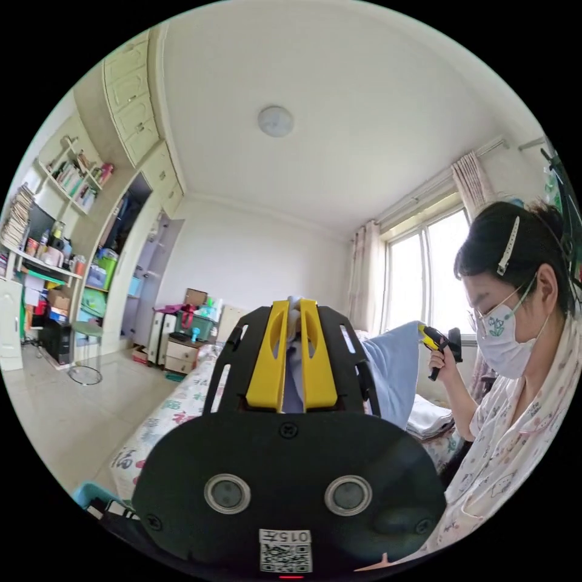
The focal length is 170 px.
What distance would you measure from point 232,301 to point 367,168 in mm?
3386

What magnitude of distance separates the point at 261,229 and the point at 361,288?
2.437 meters

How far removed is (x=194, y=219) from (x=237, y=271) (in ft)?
5.199

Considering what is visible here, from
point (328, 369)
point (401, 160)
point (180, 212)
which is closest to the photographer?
point (328, 369)

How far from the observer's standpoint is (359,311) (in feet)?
10.234

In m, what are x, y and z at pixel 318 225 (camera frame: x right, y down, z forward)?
(0.631, -1.752, 3.924)

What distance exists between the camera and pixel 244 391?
6.3 centimetres

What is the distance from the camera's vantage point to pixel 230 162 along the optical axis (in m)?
2.374

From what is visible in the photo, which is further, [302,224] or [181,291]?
[302,224]

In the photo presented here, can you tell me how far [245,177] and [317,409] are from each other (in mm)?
3669

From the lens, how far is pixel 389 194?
8.174ft

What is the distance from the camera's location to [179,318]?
2.550 m

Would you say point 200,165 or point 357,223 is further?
point 357,223

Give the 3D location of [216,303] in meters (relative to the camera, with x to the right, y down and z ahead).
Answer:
(-1.440, 0.118, 3.052)

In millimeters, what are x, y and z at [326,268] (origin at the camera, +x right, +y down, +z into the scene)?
(773, -647, 3830)

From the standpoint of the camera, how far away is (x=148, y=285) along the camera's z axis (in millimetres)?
2732

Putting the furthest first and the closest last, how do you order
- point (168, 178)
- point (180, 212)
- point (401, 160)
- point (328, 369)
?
1. point (180, 212)
2. point (168, 178)
3. point (401, 160)
4. point (328, 369)

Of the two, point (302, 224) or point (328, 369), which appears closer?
point (328, 369)

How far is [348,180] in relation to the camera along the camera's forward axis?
8.081 ft

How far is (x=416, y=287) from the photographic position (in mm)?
2398

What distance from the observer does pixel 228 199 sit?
11.060 ft

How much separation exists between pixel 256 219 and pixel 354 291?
2.662 meters

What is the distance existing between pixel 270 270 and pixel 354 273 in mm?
1802
